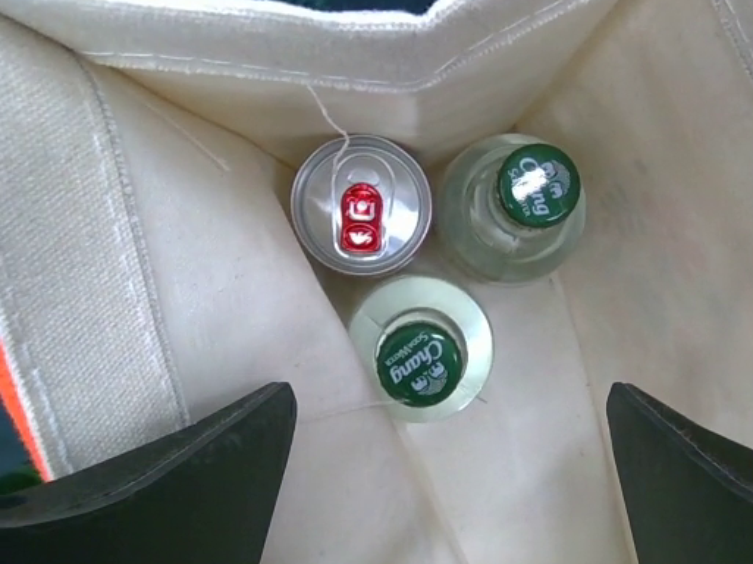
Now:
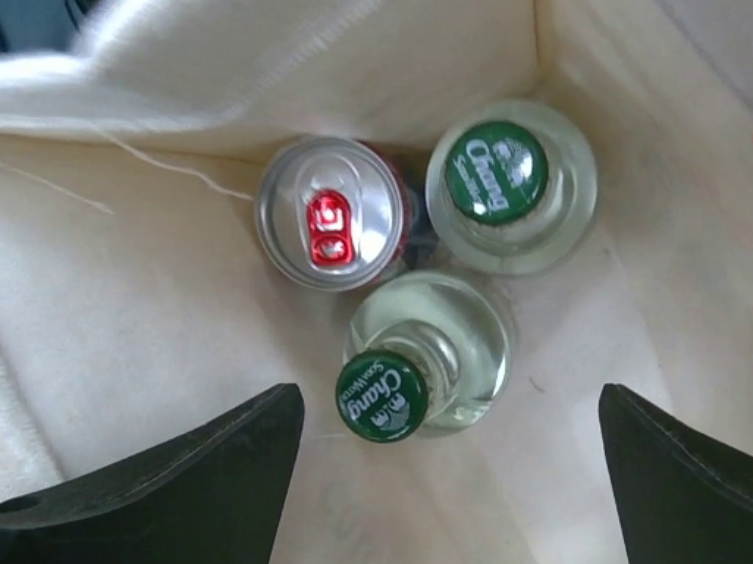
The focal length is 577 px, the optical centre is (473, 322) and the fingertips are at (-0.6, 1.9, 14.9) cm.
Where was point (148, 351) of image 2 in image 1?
[253, 297]
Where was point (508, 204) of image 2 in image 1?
[548, 211]
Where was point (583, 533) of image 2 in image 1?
[510, 537]
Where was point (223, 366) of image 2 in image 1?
[302, 319]
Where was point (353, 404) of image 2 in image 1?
[395, 369]
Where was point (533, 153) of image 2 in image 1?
[571, 173]
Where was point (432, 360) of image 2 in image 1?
[461, 339]
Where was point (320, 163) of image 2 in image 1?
[359, 160]
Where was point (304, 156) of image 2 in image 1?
[346, 152]
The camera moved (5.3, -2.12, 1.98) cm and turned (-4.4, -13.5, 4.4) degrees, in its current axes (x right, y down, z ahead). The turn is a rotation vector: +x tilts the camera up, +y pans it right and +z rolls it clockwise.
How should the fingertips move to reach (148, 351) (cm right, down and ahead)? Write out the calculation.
Match in image 1: (253, 297)
Lens distortion: small
Without the rotation = (253, 297) rotated by (4.4, 13.5, -4.4) degrees = (395, 266)
Shift in x = 395 - 148 = 247 px
Pixels from centre = 395 - 473 = -78 px
Depth = (focal length * move right - pixels from centre * move ahead) / shift = (577 * 5.3 - (-78) * 1.98) / 247 = (3058.1 - (-154.44)) / 247 = 3212.54 / 247 = 13.0 cm
Right of the camera = (x - centre x) * depth / focal length = (148 - 473) * 13.0 / 577 = -7.3 cm
Down from the camera = (y - centre y) * depth / focal length = (351 - 322) * 13.0 / 577 = 0.7 cm
From the fingertips = (right, down, depth) - fingertips = (-7.3, 0.7, 13.0) - (-0.6, 1.9, 14.9) = (-6.7, -1.2, -1.9) cm
Between the fingers? no
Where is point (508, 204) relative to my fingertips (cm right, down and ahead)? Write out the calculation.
Match in image 1: (548, 211)
Lens distortion: small
Without the rotation = (548, 211) rotated by (4.4, 13.5, -4.4) degrees = (685, 144)
Shift in x = 685 - 508 = 177 px
Pixels from centre = 685 - 473 = 212 px
Depth = (focal length * move right - pixels from centre * move ahead) / shift = (577 * 5.3 - 212 * 1.98) / 177 = (3058.1 - 419.76) / 177 = 2638.34 / 177 = 14.9 cm
Right of the camera = (x - centre x) * depth / focal length = (508 - 473) * 14.9 / 577 = 0.9 cm
Down from the camera = (y - centre y) * depth / focal length = (204 - 322) * 14.9 / 577 = -3.0 cm
From the fingertips = (right, down, depth) - fingertips = (0.9, -3.0, 14.9) - (-0.6, 1.9, 14.9) = (1.5, -4.9, 0.0) cm
Between the fingers? no
